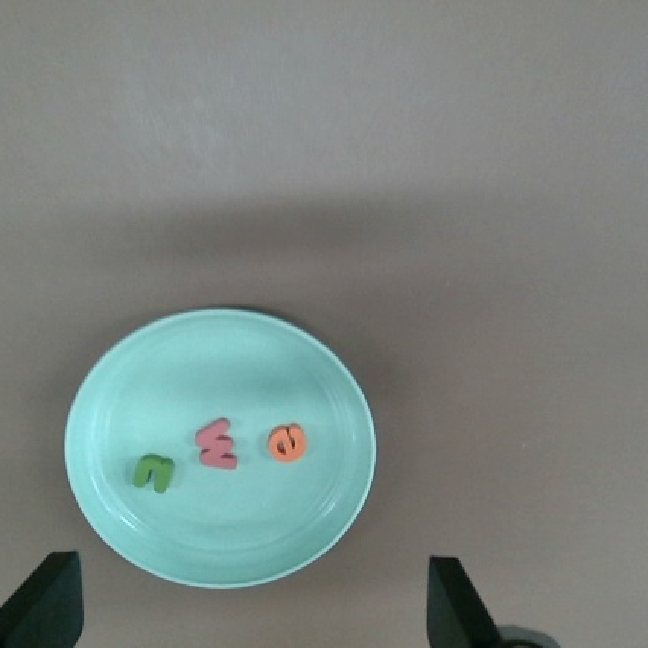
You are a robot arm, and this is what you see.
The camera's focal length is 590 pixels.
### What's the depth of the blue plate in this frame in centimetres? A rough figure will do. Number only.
42

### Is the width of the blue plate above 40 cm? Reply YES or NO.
NO.

